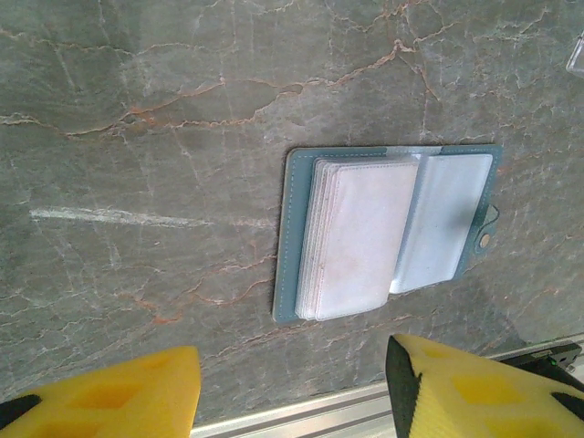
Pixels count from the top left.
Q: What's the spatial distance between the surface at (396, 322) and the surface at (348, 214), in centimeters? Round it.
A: 13 cm
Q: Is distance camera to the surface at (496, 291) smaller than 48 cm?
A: Yes
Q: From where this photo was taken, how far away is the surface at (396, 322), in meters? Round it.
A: 0.28 m
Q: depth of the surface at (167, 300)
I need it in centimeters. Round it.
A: 18 cm
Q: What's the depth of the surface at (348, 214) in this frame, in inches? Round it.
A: 7 in
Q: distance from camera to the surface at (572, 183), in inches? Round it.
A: 12 in
